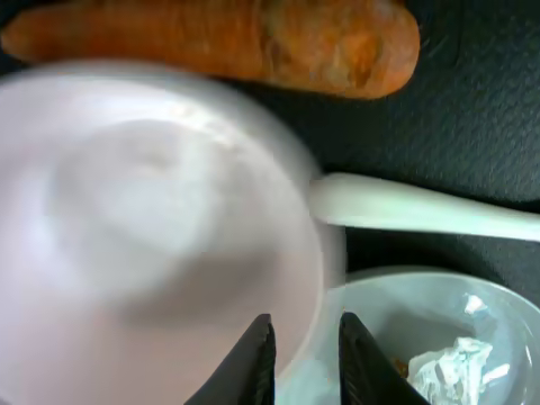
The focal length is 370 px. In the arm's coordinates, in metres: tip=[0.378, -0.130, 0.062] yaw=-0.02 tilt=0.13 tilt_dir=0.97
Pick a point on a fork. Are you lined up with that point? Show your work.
Fork: at (356, 201)
Going straight down, the gripper lands at: (298, 236)
Offset right in the image: about 0.024 m
Offset up in the image: about 0.012 m
Image right, in the arm's axes = (cos(yaw), sin(yaw)) = (cos(-0.02), sin(-0.02)) = (1.000, -0.020)
Image up, in the arm's axes = (-sin(yaw), cos(yaw)) = (0.020, 1.000)
Move = offset right * image right + offset up * image up = 0.024 * (1.000, -0.020) + 0.012 * (0.020, 1.000) = (0.024, 0.012) m
Goal = tip + move = (0.378, -0.130) + (0.024, 0.012) = (0.402, -0.118) m
Distance to move = sqrt(0.024^2 + 0.012^2) = 0.027 m
Lined up (within 0.02 m)? 0.027 >= 0.02, so no
